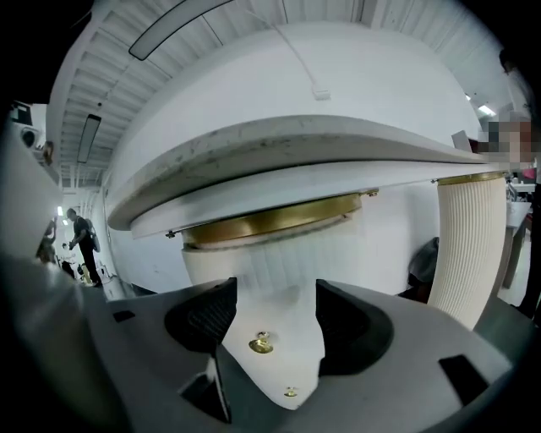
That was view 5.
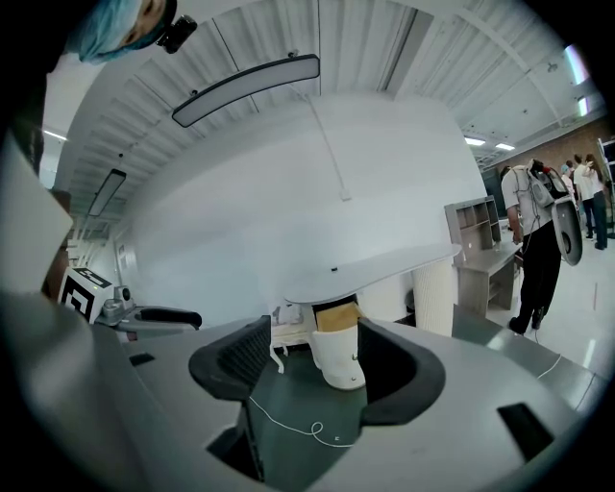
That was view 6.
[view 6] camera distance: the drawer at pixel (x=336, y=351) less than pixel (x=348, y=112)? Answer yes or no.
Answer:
yes
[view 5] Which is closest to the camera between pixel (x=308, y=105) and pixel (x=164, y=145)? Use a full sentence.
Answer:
Of pixel (x=164, y=145) and pixel (x=308, y=105), the one nearer the lens is pixel (x=308, y=105).
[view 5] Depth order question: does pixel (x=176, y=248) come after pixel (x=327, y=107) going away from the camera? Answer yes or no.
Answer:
yes
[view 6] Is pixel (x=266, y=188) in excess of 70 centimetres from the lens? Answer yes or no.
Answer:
yes
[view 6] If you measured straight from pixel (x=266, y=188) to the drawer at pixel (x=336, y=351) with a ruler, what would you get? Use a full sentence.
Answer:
A straight line from pixel (x=266, y=188) to the drawer at pixel (x=336, y=351) would be 130.8 centimetres long.
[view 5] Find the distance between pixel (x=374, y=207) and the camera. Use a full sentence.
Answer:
Pixel (x=374, y=207) is at a depth of 53.5 centimetres.
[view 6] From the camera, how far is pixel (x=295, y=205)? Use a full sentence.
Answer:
In camera coordinates, pixel (x=295, y=205) has a depth of 123.9 centimetres.
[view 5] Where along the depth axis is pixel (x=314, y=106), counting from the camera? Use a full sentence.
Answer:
The range from the camera to pixel (x=314, y=106) is 55.8 centimetres.
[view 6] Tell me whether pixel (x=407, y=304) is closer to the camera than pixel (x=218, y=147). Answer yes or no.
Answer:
yes
